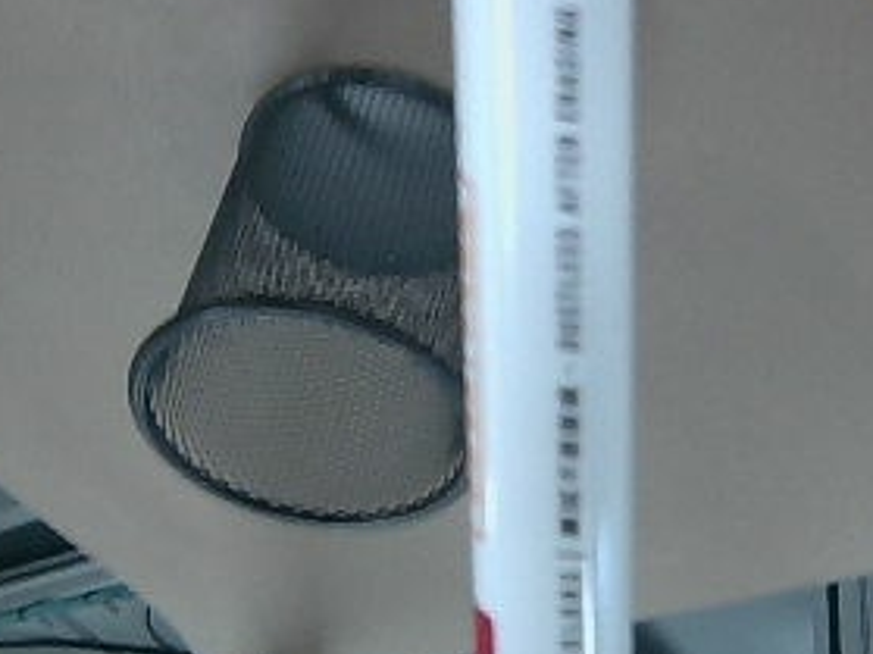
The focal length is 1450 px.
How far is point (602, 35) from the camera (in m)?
0.111
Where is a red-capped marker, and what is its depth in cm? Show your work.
Pixel: (542, 336)
Edges: (464, 353), (633, 353)
Apparent size = 633 - 464 = 169 px
Actual size ≈ 1.4 cm
Depth = focal length × actual size / apparent size = 1450 × 1.4 / 169 = 12.0 cm
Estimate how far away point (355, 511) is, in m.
0.405
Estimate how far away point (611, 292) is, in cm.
11.7
